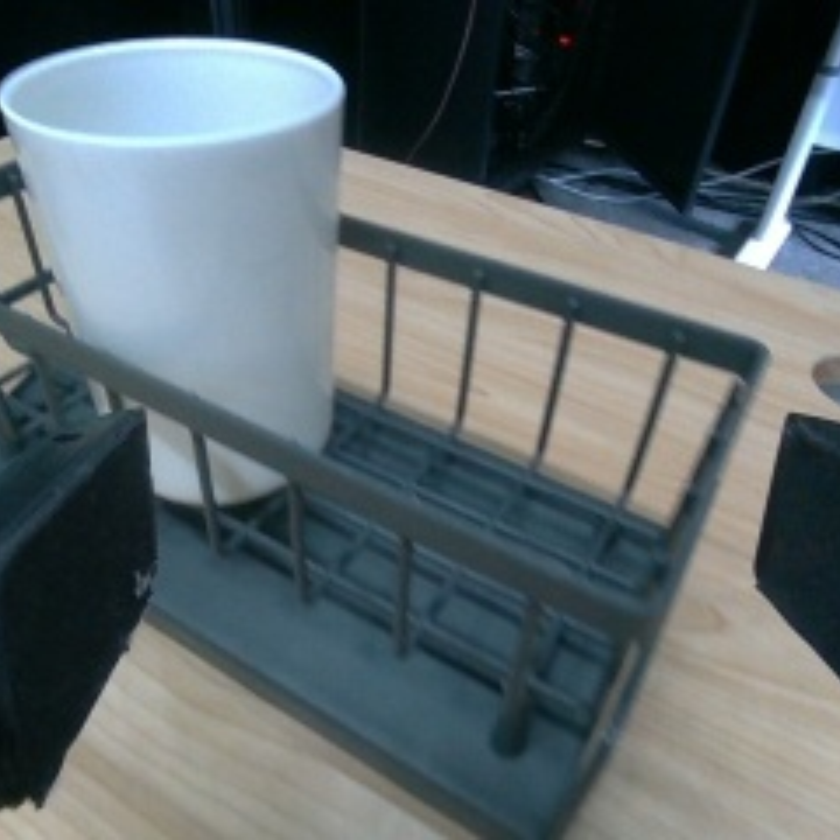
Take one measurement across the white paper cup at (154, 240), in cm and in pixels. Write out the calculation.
Actual size: about 6.4 cm
Opposite edges: (45, 236), (335, 247)
Size in pixels = sqrt((335 - 45)^2 + (247 - 236)^2) = 290 px
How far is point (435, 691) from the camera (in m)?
0.199
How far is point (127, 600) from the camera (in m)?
0.084
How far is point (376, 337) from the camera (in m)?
0.356
